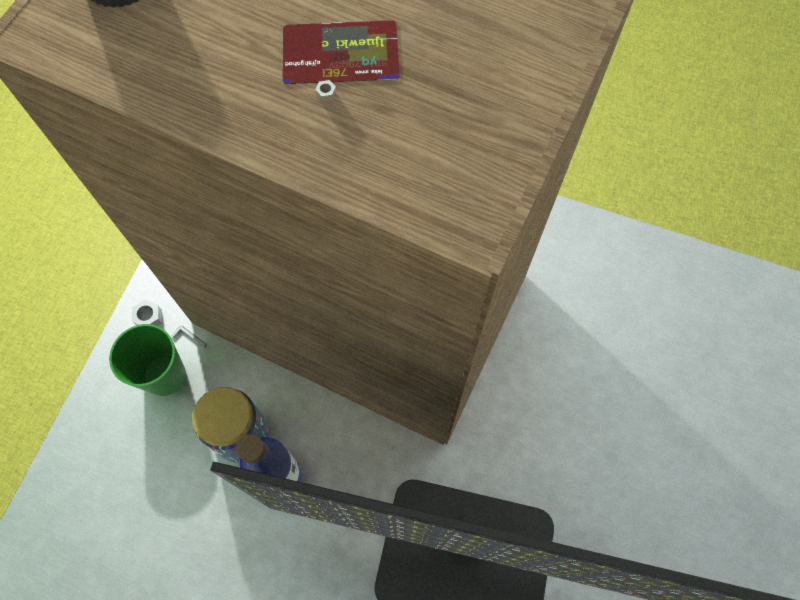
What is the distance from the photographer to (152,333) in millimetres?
1039

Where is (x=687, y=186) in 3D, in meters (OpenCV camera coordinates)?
(0.738, -0.291, 1.927)

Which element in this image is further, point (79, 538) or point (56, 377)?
point (56, 377)

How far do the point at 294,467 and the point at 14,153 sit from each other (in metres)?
1.456

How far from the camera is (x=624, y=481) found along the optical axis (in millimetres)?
1045

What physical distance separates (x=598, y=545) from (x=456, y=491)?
203 millimetres

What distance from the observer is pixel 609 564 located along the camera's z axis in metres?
0.607

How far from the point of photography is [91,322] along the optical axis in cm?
179.7

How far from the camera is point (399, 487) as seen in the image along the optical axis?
40.71 inches

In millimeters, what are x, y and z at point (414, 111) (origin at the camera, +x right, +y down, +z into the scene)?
(10, -136, 543)

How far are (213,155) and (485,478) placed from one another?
2.208 ft

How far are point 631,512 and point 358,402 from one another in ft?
1.333

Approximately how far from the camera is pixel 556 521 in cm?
102.6

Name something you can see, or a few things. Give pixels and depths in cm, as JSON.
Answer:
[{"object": "bottle", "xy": [267, 457], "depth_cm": 86.4}]

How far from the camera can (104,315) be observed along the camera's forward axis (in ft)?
5.918

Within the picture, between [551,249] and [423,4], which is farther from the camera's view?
[551,249]

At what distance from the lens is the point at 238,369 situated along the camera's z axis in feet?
3.627

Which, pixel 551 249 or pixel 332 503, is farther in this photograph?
pixel 551 249
